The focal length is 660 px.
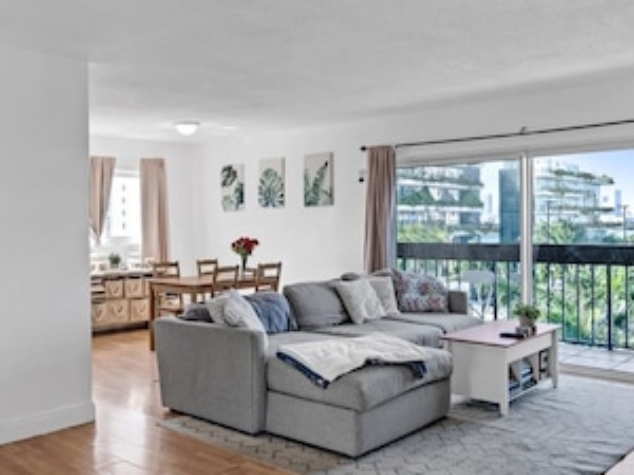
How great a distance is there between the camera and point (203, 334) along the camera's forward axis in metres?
4.29

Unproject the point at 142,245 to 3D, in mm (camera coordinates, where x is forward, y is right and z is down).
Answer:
(8680, -2369, 113)

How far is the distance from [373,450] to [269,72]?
2.75m

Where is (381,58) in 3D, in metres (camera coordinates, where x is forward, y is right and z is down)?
(4.57, 0.43, -1.23)

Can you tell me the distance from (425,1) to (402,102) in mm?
2797

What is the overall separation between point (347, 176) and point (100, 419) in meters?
4.08

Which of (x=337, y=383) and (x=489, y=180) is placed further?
(x=489, y=180)

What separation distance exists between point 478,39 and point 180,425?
310 cm

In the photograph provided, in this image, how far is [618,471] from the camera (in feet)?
11.9

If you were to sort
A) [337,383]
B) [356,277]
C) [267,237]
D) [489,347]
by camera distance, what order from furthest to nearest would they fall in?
[267,237] > [356,277] > [489,347] > [337,383]

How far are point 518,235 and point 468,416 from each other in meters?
2.34

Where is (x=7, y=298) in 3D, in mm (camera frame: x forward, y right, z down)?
(3888, -1914, 378)

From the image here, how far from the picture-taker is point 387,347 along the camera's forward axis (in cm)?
414

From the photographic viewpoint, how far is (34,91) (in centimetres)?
400

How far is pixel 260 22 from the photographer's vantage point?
3.65 m

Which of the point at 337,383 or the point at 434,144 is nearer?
the point at 337,383

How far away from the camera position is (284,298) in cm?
528

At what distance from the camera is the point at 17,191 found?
3.94 meters

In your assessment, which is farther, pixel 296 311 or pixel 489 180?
pixel 489 180

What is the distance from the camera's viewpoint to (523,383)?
16.3ft

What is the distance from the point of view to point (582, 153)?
232 inches

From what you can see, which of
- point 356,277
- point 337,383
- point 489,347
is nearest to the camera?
point 337,383

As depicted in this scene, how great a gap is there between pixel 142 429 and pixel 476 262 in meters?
3.84
